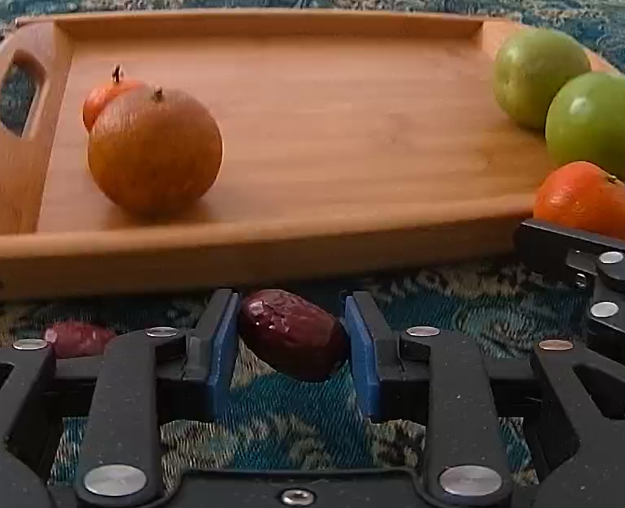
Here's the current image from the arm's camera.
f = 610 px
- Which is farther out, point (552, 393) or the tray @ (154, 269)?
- The tray @ (154, 269).
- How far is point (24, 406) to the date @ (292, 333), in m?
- Around 0.068 metres.
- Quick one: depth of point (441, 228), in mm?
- Around 221 millimetres.
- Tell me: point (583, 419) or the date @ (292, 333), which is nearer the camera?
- Point (583, 419).
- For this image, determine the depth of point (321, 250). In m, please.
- Around 0.214 metres.
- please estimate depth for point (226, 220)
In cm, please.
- Around 24.2 centimetres.
